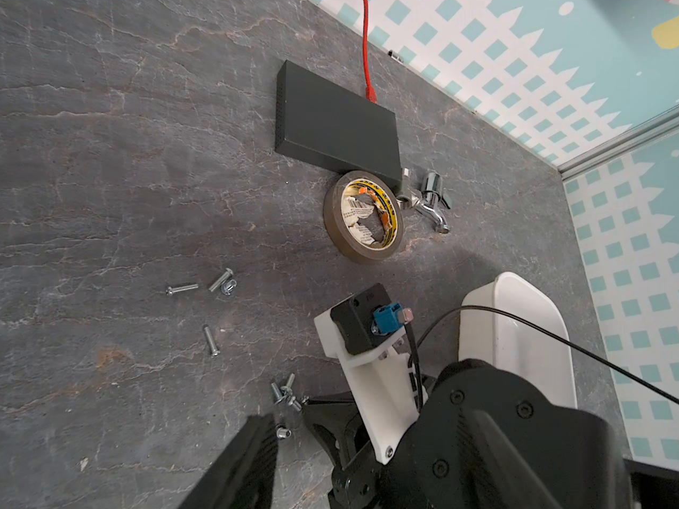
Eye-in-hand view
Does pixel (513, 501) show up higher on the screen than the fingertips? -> No
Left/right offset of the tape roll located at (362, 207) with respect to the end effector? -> Right: 0.002 meters
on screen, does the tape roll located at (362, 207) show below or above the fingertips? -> Above
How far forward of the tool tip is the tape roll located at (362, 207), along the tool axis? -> About 0.320 meters
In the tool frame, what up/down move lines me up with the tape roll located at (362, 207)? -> Down: 0.072 meters
